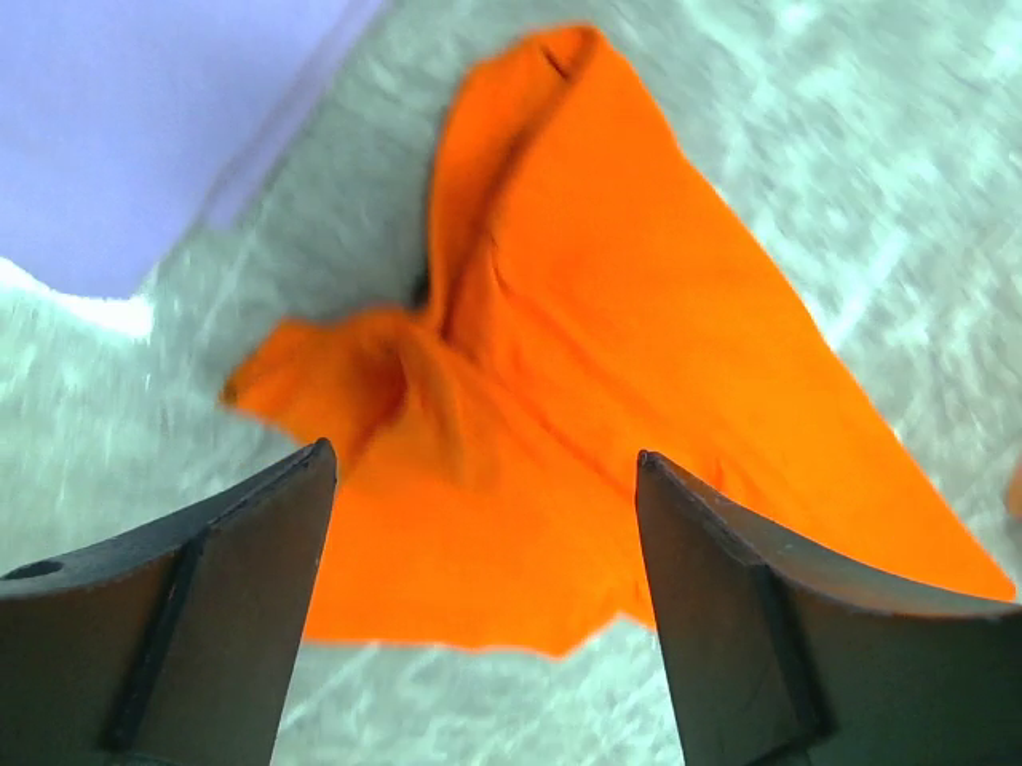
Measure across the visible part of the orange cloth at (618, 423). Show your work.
Physical size ≈ 28.4 cm
Opposite edges: (325, 640), (794, 295)
Size in pixels = √((794 − 325)² + (640 − 295)²) = 582 px
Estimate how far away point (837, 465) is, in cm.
38.8
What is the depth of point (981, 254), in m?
0.369
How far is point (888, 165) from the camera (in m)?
0.314
